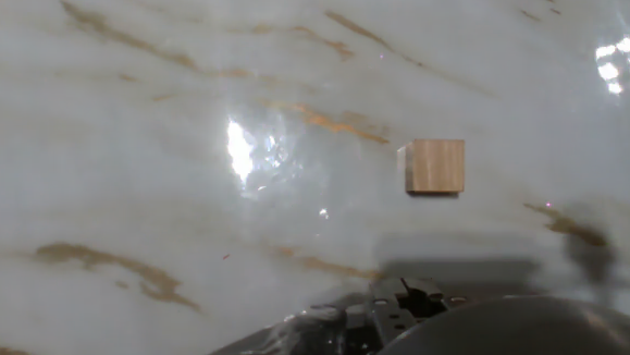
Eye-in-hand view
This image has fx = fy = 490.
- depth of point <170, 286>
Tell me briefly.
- Looks like 31.1 cm.
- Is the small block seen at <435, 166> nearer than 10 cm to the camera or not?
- No
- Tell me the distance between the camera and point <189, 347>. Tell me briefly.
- Somewhere near 30.8 cm.
